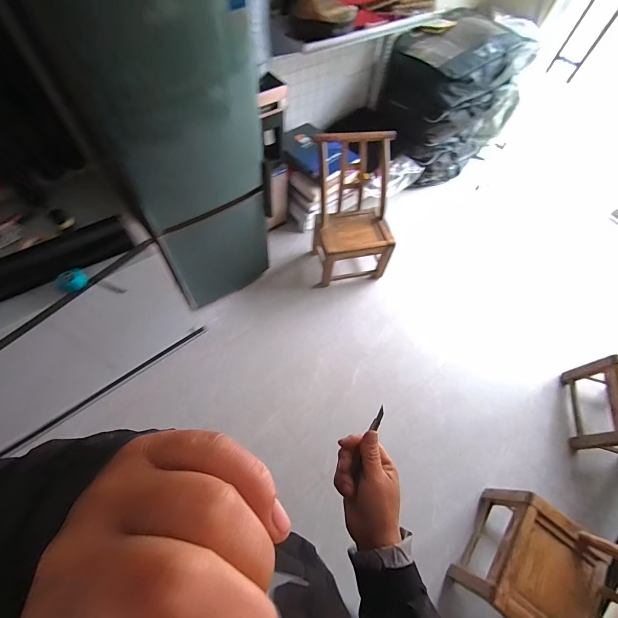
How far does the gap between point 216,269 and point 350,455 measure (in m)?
1.399

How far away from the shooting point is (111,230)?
100.8 cm

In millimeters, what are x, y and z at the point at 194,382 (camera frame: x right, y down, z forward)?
(-566, 364, 1540)

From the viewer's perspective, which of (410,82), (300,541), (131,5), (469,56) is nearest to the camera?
(300,541)

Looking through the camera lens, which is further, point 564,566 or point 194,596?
point 564,566

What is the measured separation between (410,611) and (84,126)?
152.2 cm

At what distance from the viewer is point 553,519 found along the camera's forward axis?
1092 millimetres

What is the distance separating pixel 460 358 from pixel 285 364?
0.960 meters

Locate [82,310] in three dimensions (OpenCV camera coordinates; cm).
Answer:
(-70.7, 0.3, 97.2)

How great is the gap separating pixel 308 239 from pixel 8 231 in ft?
4.855

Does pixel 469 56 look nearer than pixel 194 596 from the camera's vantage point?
No

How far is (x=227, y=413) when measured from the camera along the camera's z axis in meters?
1.551

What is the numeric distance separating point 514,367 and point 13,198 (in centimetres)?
240.3

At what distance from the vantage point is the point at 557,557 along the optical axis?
1.029 metres

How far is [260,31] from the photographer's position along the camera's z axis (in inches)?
45.63

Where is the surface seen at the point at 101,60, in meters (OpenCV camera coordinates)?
(-0.689, -0.826, 1.037)

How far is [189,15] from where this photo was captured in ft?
4.793

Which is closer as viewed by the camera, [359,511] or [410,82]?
[359,511]

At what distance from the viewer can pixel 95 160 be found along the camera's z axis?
1.177 m

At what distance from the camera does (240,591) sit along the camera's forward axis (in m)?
0.090

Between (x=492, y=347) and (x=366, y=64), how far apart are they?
1840mm

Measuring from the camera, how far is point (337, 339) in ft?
5.813

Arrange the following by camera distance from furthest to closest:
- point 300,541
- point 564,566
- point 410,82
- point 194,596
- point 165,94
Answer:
point 410,82 > point 165,94 > point 564,566 > point 300,541 > point 194,596
